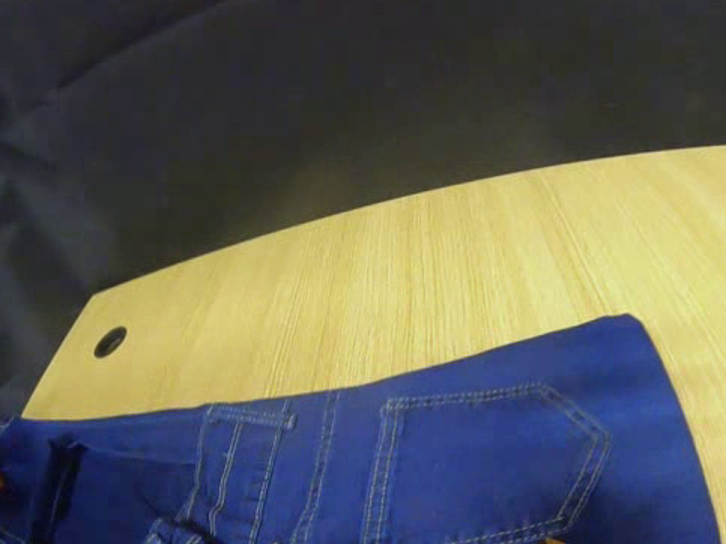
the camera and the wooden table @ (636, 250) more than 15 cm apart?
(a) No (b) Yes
b
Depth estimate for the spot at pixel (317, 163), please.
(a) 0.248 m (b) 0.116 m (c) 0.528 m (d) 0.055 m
c
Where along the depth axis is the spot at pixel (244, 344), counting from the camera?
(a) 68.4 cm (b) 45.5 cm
b
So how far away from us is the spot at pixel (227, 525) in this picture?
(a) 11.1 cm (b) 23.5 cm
b
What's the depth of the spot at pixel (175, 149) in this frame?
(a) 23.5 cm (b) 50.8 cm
b
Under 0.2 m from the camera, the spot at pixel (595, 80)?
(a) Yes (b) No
b
